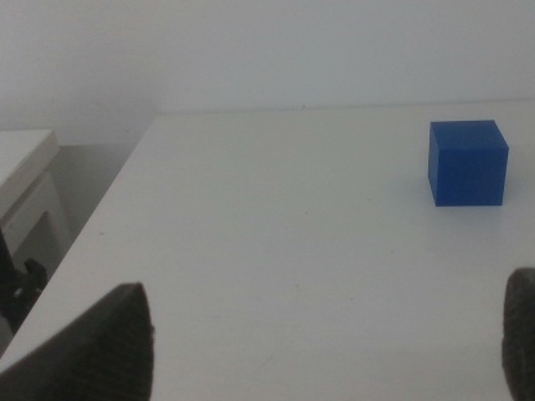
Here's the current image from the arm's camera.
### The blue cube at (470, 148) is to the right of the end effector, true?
Yes.

